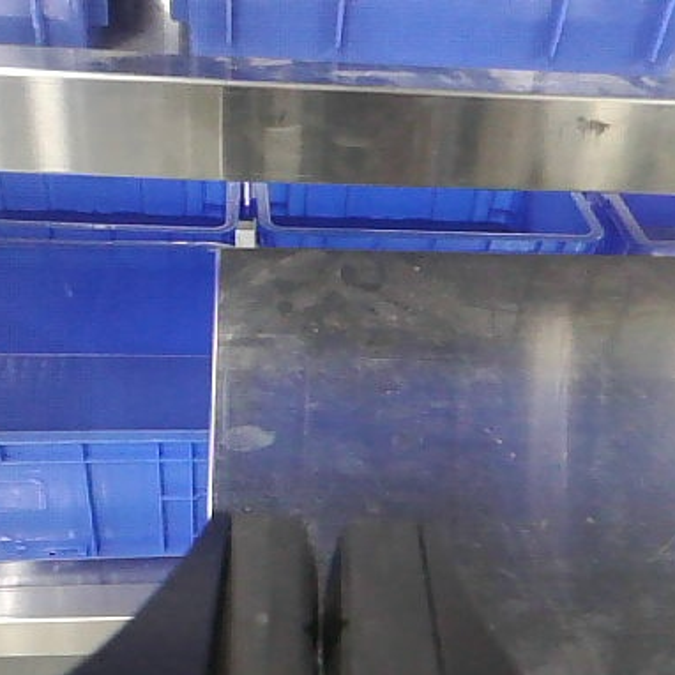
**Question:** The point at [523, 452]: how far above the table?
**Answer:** Its height is 0.0 centimeters.

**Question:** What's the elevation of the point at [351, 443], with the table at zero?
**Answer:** Its height is 0.0 centimeters.

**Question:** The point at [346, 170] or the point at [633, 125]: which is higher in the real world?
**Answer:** It's the point at [633, 125].

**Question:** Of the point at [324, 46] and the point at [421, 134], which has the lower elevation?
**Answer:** It's the point at [421, 134].

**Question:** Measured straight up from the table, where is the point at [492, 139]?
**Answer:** Its height is 7.7 centimeters.

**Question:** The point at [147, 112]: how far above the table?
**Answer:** It's 8.6 centimeters up.

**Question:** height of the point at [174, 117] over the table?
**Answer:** It's 8.4 centimeters up.

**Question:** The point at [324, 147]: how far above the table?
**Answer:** Its height is 6.9 centimeters.

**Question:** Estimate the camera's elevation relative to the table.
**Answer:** It's 28.2 centimeters up.

